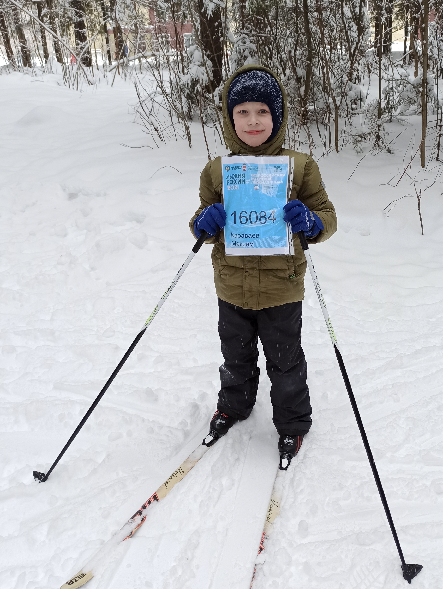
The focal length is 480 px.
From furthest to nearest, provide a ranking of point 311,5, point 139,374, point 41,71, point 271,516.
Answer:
point 41,71, point 311,5, point 139,374, point 271,516

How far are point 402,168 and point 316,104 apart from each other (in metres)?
1.44

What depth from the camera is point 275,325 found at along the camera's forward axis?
2.35 m

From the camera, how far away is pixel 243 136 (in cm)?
211

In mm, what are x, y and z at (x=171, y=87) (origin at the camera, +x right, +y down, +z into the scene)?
(-616, -2593, 6182)

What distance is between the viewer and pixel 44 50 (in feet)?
39.2

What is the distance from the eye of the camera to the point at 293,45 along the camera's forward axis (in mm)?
5663

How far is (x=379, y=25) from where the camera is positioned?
696 centimetres

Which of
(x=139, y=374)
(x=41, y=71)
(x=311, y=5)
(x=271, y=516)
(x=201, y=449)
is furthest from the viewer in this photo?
(x=41, y=71)

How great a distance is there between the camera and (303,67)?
5.76 meters

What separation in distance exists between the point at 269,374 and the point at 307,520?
75cm

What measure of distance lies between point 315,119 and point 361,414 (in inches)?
189

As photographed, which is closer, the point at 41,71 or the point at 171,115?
the point at 171,115

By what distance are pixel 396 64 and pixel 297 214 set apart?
6.58 metres

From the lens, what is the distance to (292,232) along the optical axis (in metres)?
2.13

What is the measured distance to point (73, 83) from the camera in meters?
10.3

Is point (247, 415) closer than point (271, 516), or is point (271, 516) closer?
point (271, 516)

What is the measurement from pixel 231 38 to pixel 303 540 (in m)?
5.45

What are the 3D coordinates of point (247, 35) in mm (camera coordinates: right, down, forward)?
(311, -2985, 5672)

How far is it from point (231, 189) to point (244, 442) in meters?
1.38

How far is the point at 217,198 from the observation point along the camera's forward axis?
92.5 inches

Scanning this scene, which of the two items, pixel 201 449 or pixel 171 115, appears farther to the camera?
pixel 171 115

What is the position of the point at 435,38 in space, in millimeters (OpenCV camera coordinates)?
(2896, -3456, 6481)
